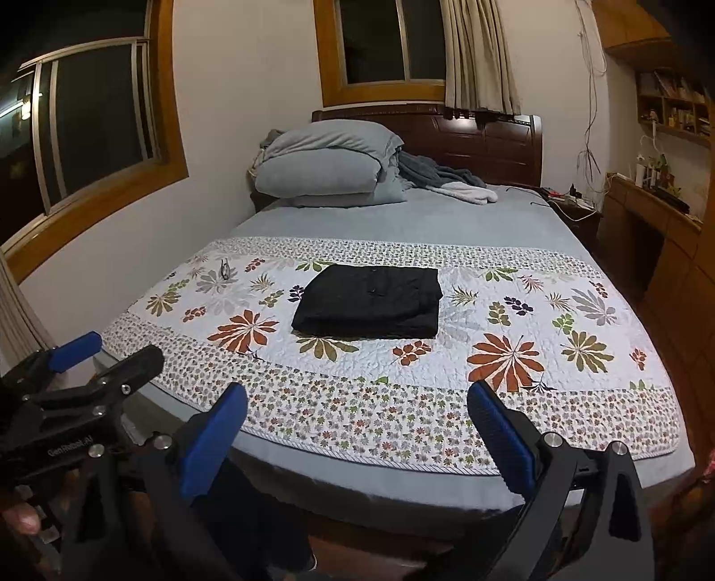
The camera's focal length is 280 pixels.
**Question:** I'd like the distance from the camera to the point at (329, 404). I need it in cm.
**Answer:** Roughly 46.2 cm

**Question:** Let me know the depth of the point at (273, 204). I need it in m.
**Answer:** Roughly 1.594 m

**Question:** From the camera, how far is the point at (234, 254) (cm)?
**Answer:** Roughly 102.8 cm

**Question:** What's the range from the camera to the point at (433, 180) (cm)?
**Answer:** Roughly 148.2 cm

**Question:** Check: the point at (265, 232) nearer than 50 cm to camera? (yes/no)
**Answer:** No

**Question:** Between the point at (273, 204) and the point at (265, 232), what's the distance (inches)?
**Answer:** Roughly 20.0 in

